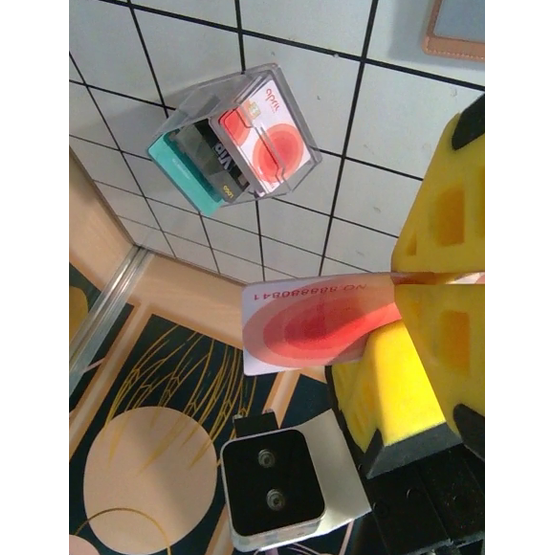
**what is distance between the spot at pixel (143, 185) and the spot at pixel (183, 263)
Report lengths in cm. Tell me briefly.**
Best guess: 25.9 cm.

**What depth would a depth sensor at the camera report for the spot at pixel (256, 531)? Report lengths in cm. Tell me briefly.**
Looks like 15.1 cm.

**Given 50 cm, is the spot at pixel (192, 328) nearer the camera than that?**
No.

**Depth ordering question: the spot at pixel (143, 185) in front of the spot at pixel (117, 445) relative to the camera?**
Yes.

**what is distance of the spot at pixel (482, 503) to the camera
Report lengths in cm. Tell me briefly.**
Close to 14.0 cm.

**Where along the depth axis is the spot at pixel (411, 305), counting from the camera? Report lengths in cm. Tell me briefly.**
The camera is 8.0 cm from the spot at pixel (411, 305).

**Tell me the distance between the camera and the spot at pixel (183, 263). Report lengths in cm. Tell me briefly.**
Roughly 80.6 cm from the viewpoint.

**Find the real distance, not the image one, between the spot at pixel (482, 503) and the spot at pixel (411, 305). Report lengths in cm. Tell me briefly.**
The distance is about 11.1 cm.

